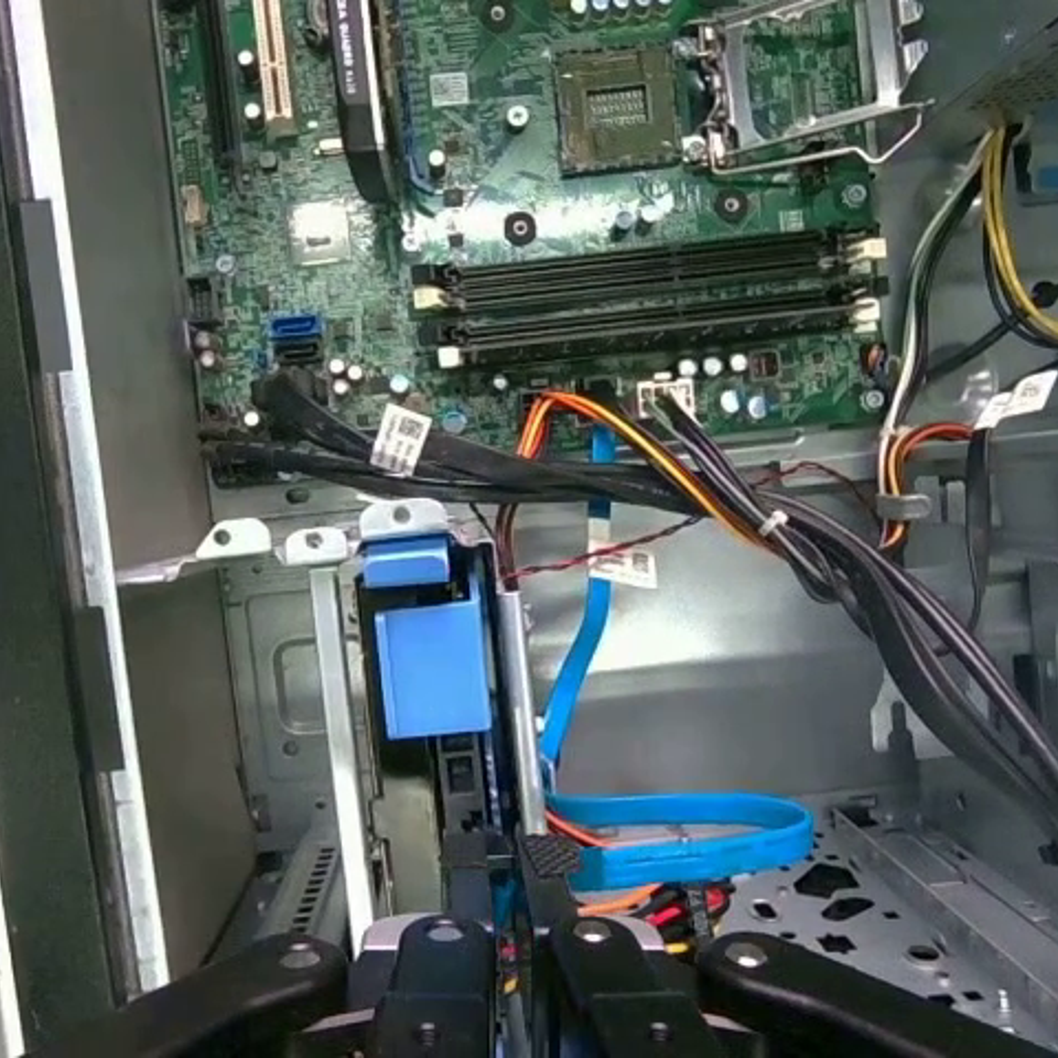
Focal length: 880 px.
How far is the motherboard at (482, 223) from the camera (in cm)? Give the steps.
Actual size ~ 24.9 cm
Opposite edges: (179, 223), (873, 223)
Size in the image = 873 - 179 = 694 px
Depth = focal length * actual size / size in the image = 880 * 24.9 / 694 = 31.6 cm
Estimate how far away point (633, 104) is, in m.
0.309
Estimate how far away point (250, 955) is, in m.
0.107
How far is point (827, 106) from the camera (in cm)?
30.7
